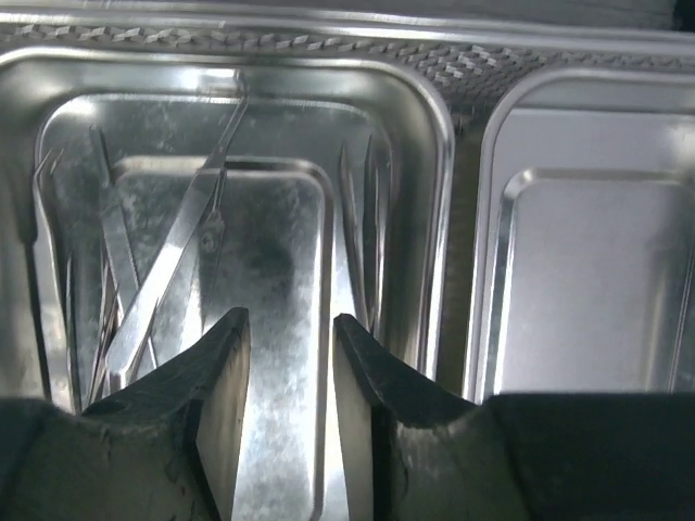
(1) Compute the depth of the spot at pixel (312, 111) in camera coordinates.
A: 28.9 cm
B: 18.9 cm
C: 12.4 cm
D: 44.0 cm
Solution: B
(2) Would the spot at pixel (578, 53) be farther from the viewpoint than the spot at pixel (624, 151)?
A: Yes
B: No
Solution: B
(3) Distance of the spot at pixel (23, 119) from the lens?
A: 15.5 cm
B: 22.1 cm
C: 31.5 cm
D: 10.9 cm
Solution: A
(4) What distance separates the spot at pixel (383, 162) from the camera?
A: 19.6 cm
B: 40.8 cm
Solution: A
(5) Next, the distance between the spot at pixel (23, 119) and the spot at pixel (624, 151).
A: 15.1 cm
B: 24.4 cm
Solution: B
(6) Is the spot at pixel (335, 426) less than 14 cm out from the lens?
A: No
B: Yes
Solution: A
